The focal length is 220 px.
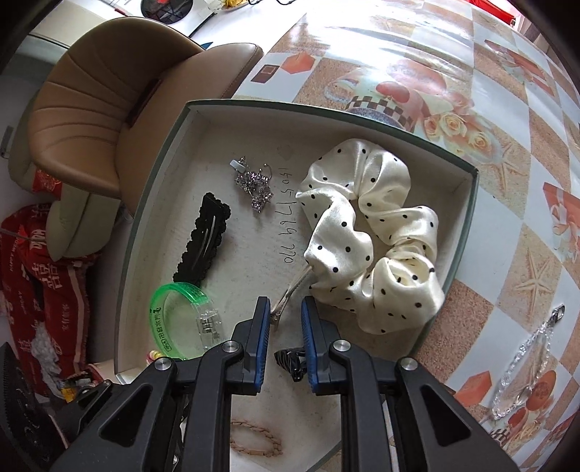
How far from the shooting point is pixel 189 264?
15.8 centimetres

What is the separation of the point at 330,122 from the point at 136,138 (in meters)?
0.57

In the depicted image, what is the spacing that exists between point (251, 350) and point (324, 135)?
12.0cm

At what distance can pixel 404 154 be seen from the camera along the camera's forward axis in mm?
98

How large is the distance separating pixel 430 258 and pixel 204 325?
5.57 inches

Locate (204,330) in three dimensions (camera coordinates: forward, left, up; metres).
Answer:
(0.140, 0.055, -0.057)

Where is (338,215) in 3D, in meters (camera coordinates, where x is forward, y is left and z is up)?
(0.098, -0.024, 0.015)

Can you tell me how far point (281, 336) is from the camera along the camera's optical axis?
138 mm

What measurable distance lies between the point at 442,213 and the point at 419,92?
99 millimetres

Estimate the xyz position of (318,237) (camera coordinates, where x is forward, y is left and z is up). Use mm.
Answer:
(103, -16, 5)

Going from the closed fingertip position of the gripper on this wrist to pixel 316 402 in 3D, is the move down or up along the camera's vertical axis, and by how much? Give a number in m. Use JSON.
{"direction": "down", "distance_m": 0.070}

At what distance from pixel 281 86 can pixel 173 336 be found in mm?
239

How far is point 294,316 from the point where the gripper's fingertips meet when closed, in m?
0.01

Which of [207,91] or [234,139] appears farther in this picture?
[207,91]

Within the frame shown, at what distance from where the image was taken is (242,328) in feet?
0.30

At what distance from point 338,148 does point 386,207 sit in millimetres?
45

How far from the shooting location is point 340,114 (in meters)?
0.10

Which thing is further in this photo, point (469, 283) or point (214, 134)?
point (214, 134)

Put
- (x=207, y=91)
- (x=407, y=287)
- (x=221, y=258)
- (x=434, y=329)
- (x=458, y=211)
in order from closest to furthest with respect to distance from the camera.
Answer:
1. (x=407, y=287)
2. (x=458, y=211)
3. (x=434, y=329)
4. (x=221, y=258)
5. (x=207, y=91)

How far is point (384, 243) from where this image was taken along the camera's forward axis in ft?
0.34

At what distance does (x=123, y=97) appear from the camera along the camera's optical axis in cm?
45.5

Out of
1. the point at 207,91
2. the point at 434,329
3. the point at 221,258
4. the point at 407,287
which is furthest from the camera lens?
the point at 207,91

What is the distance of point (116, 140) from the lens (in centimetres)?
50.5

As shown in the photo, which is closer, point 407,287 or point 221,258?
point 407,287

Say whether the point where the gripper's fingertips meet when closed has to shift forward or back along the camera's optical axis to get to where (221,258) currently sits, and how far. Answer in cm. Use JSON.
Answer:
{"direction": "forward", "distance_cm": 2.7}

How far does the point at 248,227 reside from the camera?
149 millimetres

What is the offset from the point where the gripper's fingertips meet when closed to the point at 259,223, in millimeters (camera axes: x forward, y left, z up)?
(18, 17, 52)
